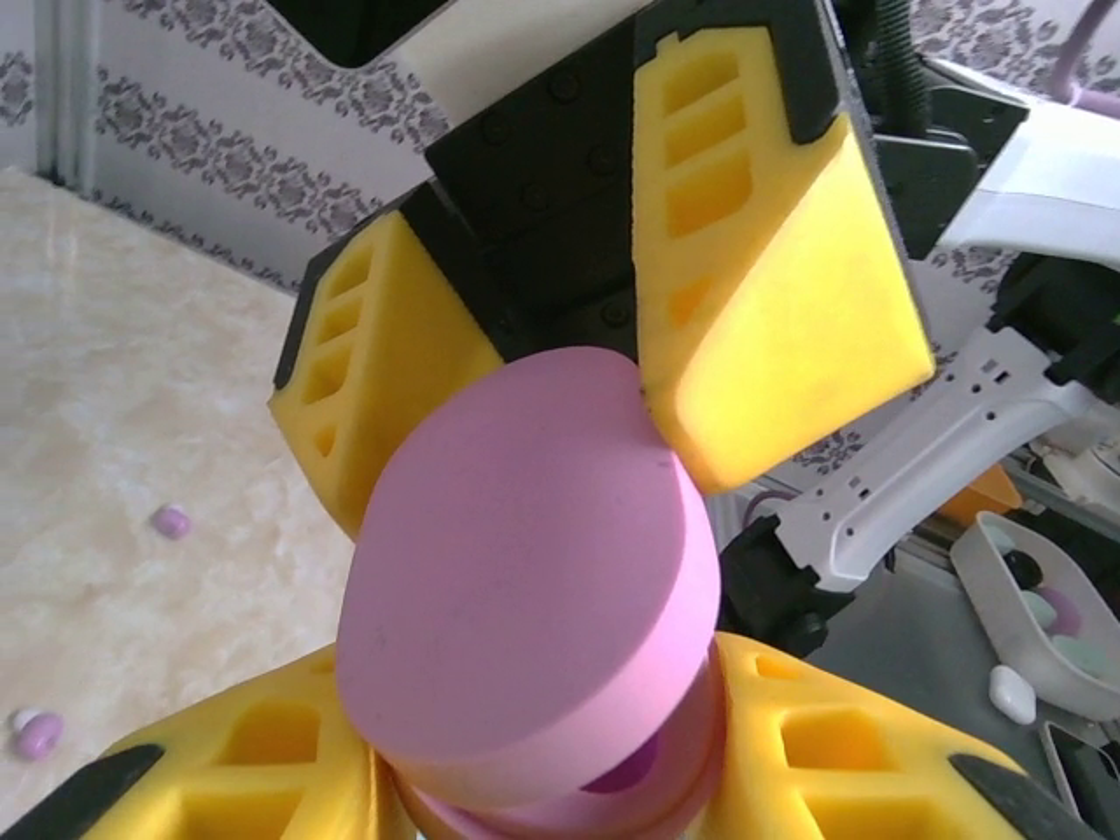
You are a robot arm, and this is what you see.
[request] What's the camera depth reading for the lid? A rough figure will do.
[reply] I'd say 3in.
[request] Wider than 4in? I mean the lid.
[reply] no
